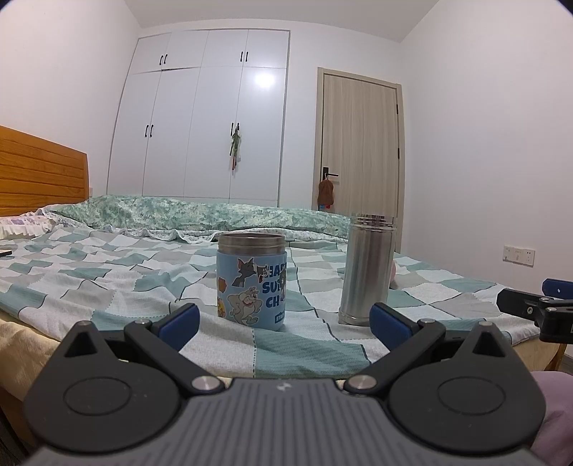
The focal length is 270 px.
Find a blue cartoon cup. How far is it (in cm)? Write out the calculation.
Pixel: (251, 281)
Endpoints: (216, 280), (286, 282)
Size in the image = sqrt((286 - 216)^2 + (282 - 280)^2) = 70 px
Physical size ≈ 7.8 cm
Depth = focal length * physical size / size in the image = 270 * 7.8 / 70 = 30.1 cm
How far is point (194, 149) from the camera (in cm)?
227.2
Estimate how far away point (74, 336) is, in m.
0.069
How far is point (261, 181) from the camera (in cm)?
234.5
